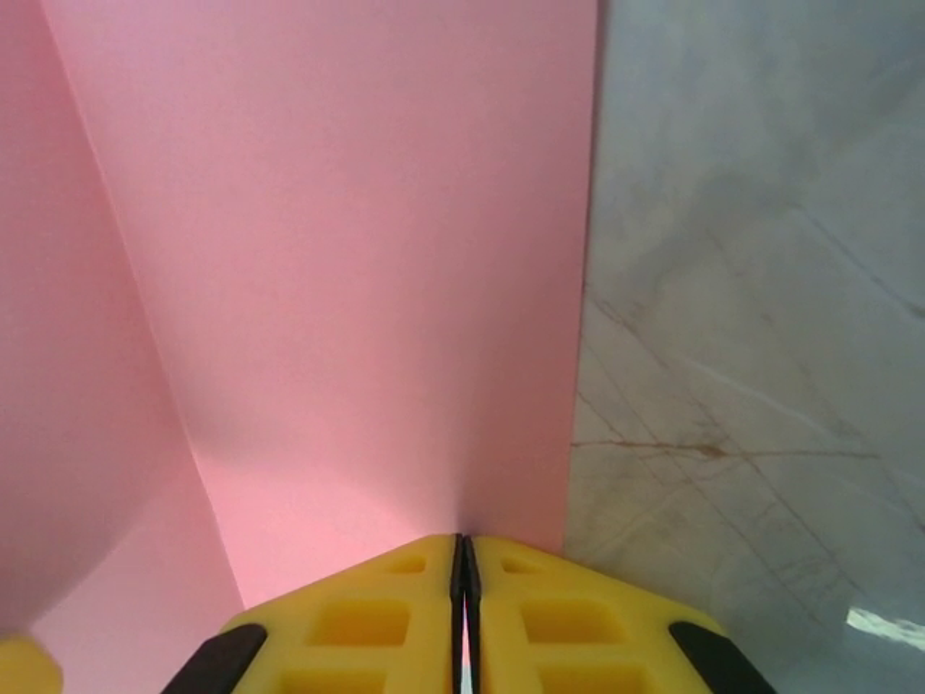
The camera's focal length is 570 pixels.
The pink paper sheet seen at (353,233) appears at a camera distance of 7 cm.
